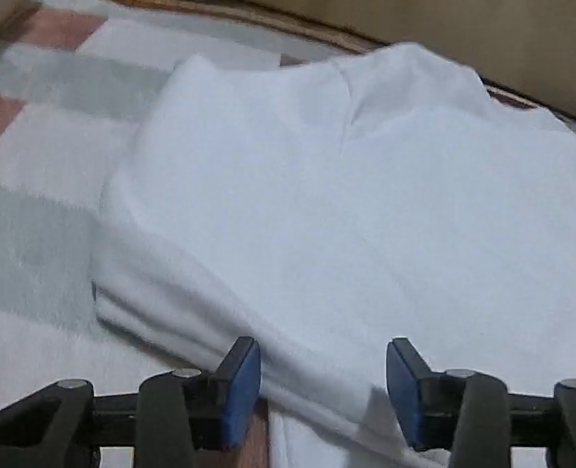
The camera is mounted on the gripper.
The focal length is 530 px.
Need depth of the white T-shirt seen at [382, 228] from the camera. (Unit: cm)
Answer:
About 26 cm.
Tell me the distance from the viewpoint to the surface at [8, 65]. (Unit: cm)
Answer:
About 30 cm.
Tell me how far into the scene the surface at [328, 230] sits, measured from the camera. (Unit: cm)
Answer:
About 24 cm.
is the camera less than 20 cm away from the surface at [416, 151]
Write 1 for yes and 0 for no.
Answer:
0
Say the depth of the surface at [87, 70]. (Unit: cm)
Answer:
About 31 cm.
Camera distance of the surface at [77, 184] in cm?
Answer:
About 24 cm.
